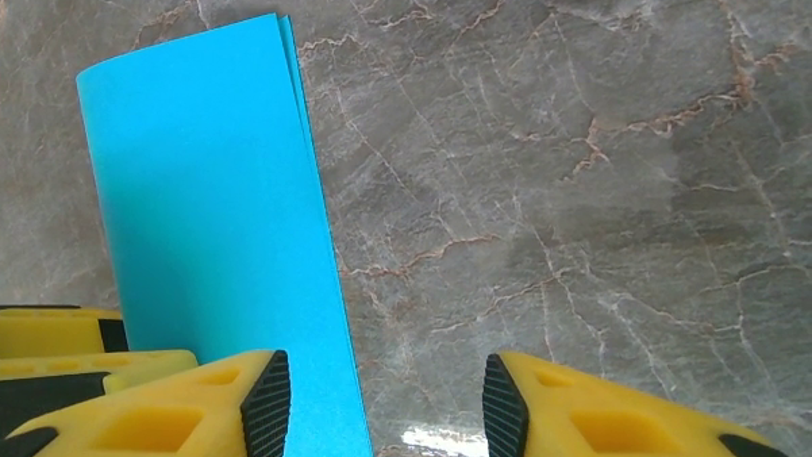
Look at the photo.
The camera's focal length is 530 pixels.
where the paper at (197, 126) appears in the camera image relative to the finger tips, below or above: Above
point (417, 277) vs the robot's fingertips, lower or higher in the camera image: Higher
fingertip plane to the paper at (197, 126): 0.10 metres
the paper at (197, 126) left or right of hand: Left
